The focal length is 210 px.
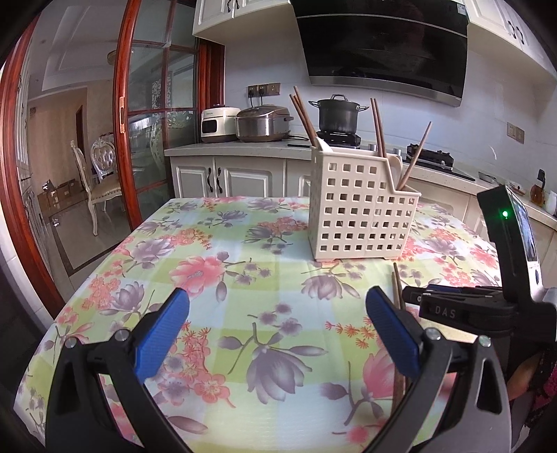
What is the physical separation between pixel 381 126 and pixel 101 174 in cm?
340.8

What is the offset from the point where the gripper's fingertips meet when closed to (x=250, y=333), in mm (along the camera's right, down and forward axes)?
(-26, 65, 58)

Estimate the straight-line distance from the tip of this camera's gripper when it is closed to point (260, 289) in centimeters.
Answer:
12.2

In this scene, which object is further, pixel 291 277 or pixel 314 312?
pixel 291 277

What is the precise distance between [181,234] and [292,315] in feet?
0.839

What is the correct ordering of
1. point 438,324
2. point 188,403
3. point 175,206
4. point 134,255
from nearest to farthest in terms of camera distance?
1. point 188,403
2. point 438,324
3. point 134,255
4. point 175,206

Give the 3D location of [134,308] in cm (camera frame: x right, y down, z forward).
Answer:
(-16.8, 9.3, 19.9)

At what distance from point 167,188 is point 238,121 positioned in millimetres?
735

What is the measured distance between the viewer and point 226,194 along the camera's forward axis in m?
1.047

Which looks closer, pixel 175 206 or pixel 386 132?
pixel 175 206

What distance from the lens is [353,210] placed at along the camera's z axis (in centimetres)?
26.0

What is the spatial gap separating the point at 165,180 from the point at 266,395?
5.053ft

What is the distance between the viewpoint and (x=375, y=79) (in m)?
0.869

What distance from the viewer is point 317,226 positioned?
270 mm

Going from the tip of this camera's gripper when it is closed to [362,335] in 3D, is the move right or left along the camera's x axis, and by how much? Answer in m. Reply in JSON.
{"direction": "right", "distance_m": 0.084}

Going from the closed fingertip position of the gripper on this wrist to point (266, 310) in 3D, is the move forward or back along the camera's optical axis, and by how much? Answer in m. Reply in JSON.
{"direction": "forward", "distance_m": 0.086}

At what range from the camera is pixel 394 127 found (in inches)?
40.42

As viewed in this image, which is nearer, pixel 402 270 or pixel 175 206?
pixel 402 270

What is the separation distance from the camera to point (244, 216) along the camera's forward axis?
0.431 meters

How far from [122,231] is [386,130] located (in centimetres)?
258.4

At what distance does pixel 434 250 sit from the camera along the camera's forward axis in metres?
0.315

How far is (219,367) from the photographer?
6.01 inches

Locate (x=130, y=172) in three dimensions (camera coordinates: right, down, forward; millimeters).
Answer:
(-868, -339, 1023)

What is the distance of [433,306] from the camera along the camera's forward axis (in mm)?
130

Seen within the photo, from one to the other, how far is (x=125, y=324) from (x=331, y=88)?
4.670 ft

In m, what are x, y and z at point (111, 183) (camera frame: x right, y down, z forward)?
(-2.061, -0.576, 2.029)

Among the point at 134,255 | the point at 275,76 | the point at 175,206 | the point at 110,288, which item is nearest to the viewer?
the point at 110,288
